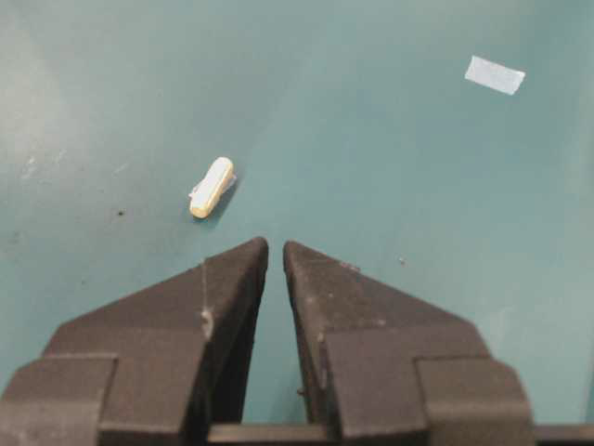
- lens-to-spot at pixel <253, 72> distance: 11.5 inches
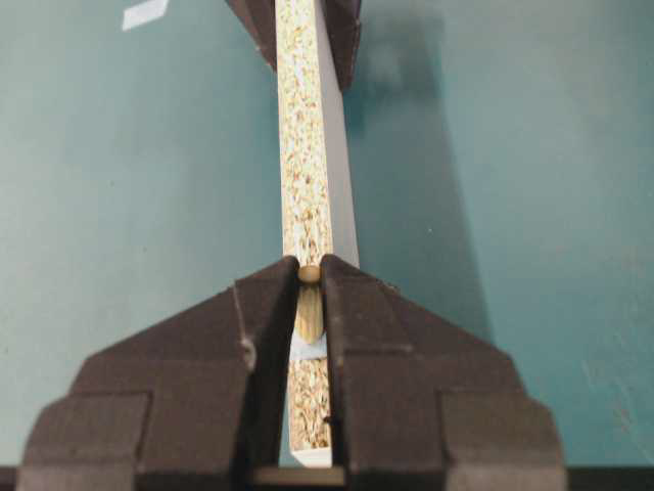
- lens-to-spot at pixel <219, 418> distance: 3.2 inches
